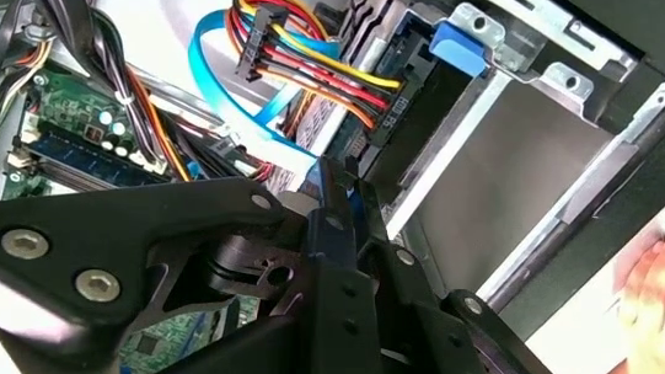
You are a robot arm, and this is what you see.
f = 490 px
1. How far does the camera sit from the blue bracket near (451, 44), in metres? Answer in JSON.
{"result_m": 0.14}
